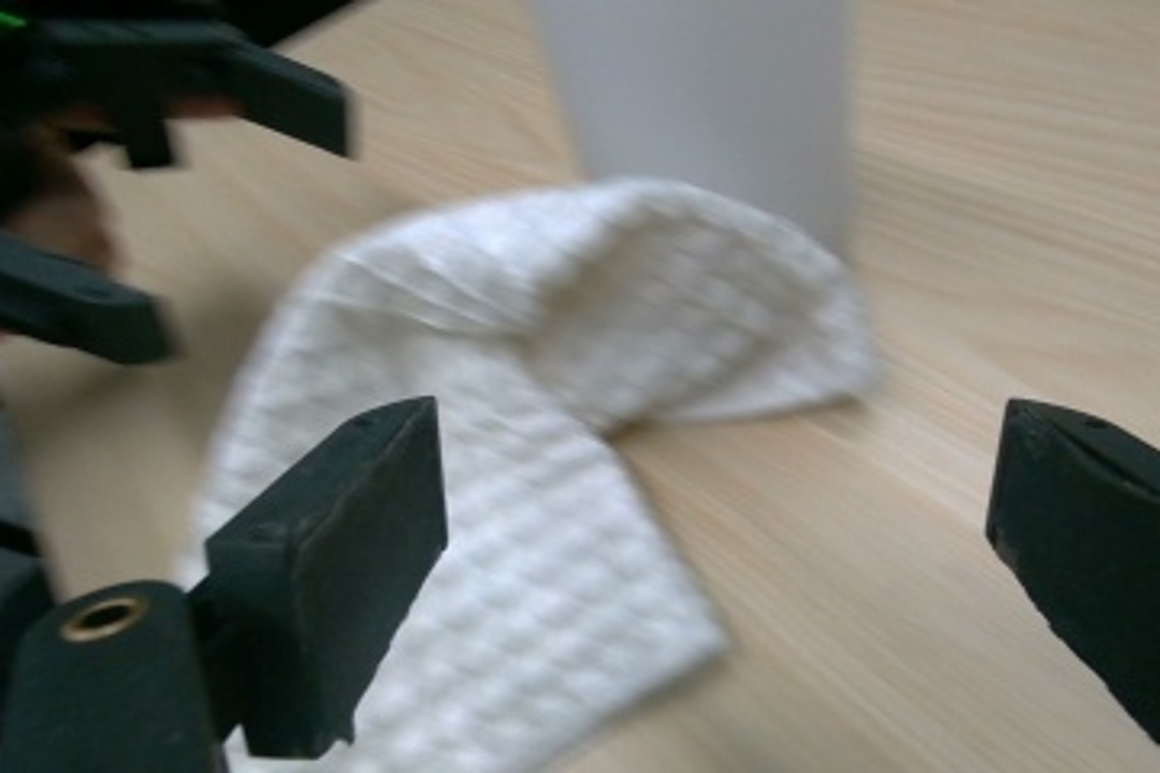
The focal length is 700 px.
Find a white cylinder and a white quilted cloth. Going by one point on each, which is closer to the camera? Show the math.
White cylinder: pixel (700, 82), depth ~ 16.1 cm
White quilted cloth: pixel (604, 307), depth ~ 18.9 cm
Depths: 16.1 < 18.9
Closer: white cylinder
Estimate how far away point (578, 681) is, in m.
0.167
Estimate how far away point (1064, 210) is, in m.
0.232
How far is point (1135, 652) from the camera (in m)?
0.072
